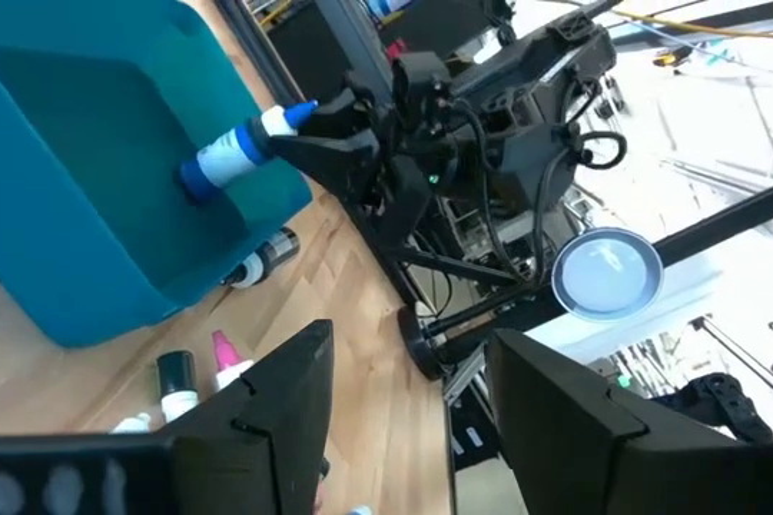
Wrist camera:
<question>Project the fingertip-to-teal bin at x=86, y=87 vector onto the approach axis: how long is it? I need it in centimeters.</question>
<answer>24.4</answer>
<question>which way to nudge the arm for the teal bin, left or right</question>
<answer>left</answer>
<question>To aim the TCP right at the teal bin, is that up or down in the image?</question>
<answer>up</answer>
